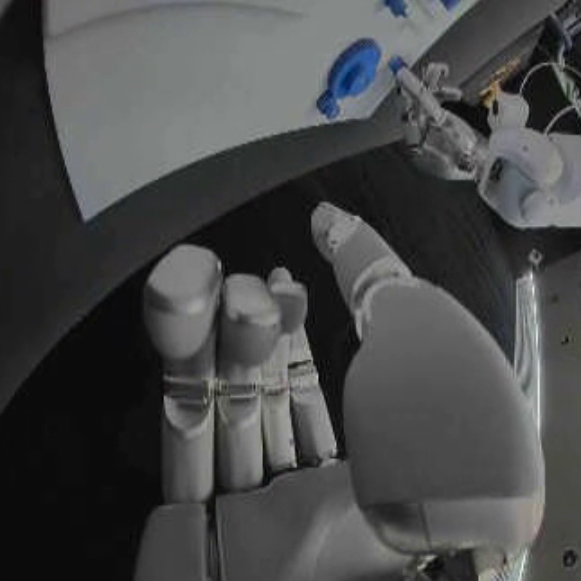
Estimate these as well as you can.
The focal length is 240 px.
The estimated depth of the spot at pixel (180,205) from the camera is 236 millimeters.
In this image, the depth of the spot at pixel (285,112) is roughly 217 millimeters.
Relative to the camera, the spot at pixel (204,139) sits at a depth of 176 millimeters.
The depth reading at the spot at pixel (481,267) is 1479 millimeters.
